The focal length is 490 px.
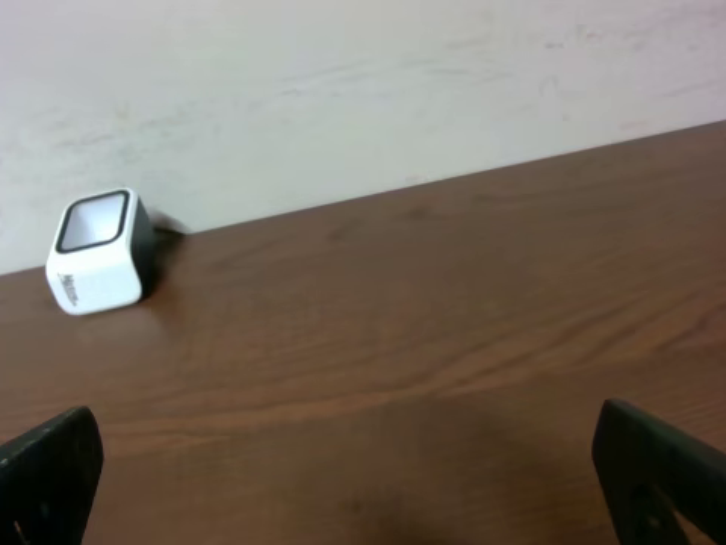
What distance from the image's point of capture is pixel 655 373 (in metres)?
0.313

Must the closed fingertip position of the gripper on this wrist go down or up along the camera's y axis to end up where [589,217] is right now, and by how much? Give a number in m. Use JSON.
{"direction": "up", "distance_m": 0.088}

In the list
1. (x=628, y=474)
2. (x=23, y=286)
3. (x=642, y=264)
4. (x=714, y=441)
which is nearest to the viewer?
(x=628, y=474)

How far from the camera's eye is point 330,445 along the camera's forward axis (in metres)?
0.304

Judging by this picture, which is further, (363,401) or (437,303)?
(437,303)

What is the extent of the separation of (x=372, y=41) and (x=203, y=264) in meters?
0.306

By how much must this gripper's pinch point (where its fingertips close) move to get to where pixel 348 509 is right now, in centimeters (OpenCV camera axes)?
(-0.3, 9.4, 17.1)

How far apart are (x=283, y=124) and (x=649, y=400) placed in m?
0.446

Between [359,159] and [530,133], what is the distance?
0.689ft

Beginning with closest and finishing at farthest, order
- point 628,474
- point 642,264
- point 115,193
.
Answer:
point 628,474 → point 642,264 → point 115,193

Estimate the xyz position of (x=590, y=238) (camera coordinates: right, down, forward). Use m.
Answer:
(0.205, -0.031, 0.452)

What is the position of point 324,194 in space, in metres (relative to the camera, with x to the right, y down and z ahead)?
(-0.049, -0.097, 0.609)

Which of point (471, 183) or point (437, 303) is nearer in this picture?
point (437, 303)

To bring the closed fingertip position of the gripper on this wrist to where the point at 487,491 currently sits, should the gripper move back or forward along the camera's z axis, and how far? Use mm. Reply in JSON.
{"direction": "forward", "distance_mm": 168}

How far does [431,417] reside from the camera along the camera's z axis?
311mm

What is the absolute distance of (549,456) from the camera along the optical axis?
0.275 meters

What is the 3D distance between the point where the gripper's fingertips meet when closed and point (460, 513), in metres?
0.191

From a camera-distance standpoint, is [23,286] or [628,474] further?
[23,286]

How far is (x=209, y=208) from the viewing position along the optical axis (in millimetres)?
602

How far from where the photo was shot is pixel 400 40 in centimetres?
53.2

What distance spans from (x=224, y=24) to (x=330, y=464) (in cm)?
44.7

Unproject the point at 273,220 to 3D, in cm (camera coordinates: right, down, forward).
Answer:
(-11.3, -6.5, 60.8)

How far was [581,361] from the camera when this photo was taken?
33.1 centimetres

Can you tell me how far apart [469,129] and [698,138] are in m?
0.267

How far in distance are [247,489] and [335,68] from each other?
0.435m

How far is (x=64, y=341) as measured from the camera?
0.456 metres

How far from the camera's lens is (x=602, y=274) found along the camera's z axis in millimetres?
404
